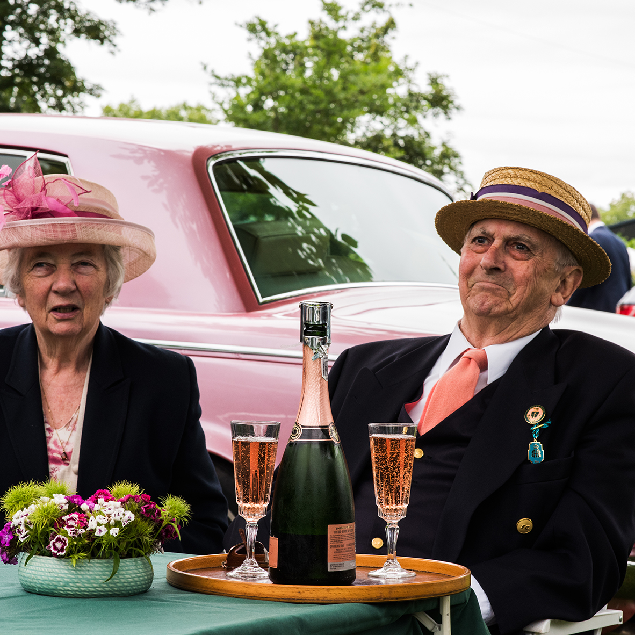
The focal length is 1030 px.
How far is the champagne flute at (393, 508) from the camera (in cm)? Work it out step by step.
Opposite edges: (392, 422), (392, 578)
Actual span ≈ 27.5 cm
Span in the image = 578 − 422 = 156 px
Depth = focal length × actual span / span in the image = 1030 × 27.5 / 156 = 181.6 cm
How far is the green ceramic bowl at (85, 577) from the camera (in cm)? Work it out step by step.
Opposite edges: (18, 574), (153, 578)
Actual span ≈ 23.4 cm
Span in the image = √((153 − 18)² + (578 − 574)²) = 135 px
Depth = focal length × actual span / span in the image = 1030 × 23.4 / 135 = 178.5 cm
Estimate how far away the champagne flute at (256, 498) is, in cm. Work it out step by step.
Opposite edges: (256, 421), (251, 579)
Actual span ≈ 27.9 cm
Span in the image = √((256 − 251)² + (579 − 421)²) = 158 px
Depth = focal length × actual span / span in the image = 1030 × 27.9 / 158 = 181.9 cm
